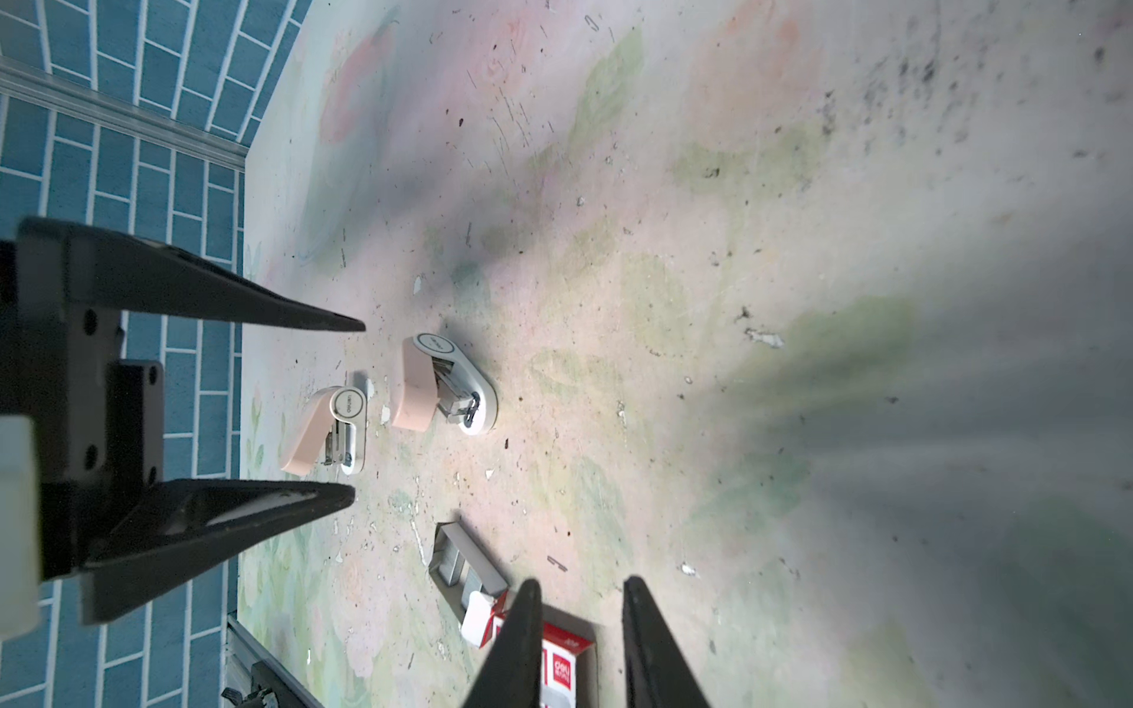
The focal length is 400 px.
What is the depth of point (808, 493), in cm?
11.6
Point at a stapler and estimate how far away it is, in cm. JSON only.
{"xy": [431, 370], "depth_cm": 20.2}
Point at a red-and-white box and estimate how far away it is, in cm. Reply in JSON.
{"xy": [568, 674], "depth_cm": 15.3}
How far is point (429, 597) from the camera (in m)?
0.246
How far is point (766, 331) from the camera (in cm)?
12.6
